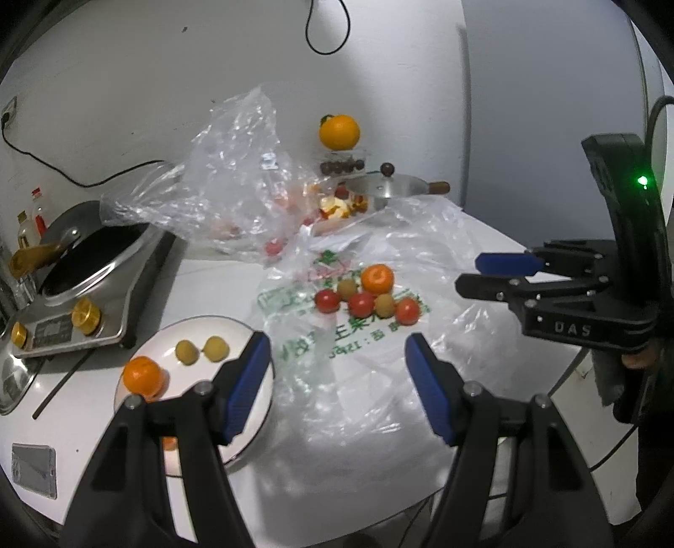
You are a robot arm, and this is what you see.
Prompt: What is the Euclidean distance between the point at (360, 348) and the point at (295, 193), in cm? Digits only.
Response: 27.8

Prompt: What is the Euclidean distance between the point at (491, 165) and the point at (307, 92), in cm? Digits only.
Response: 51.9

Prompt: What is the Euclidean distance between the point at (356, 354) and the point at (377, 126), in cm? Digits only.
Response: 67.6

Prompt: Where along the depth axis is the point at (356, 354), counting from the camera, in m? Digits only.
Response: 0.248

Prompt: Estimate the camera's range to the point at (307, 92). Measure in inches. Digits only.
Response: 21.9

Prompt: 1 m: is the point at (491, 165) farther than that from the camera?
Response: no

